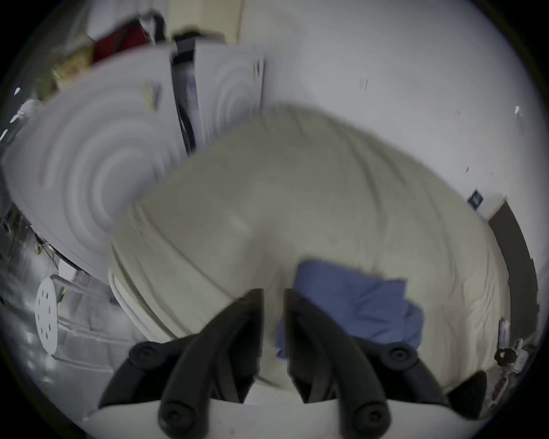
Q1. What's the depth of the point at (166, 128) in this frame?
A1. 16.0 inches

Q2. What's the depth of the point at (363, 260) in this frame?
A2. 11.6 inches

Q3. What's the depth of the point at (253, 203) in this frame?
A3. 13.3 inches

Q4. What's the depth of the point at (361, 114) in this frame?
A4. 30.8 inches

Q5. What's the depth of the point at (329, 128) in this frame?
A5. 24.9 inches

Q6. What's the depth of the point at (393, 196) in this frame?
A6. 16.8 inches

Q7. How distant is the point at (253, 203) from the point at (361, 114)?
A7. 38.3 inches

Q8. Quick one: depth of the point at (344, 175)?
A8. 17.1 inches

